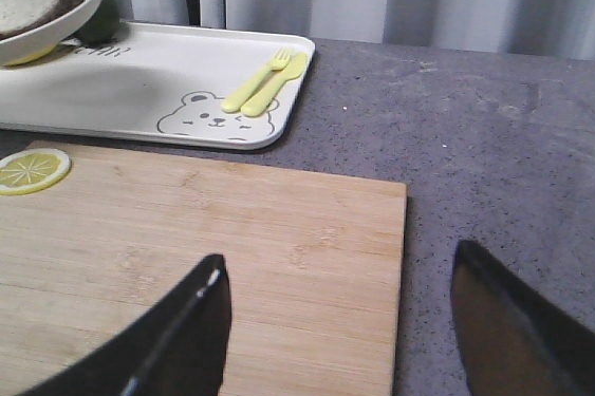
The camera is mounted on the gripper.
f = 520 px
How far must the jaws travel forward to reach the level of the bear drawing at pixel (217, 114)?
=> ~40.9 centimeters
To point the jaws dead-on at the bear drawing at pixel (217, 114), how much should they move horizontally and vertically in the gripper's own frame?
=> left: 12.6 centimeters, down: 8.7 centimeters
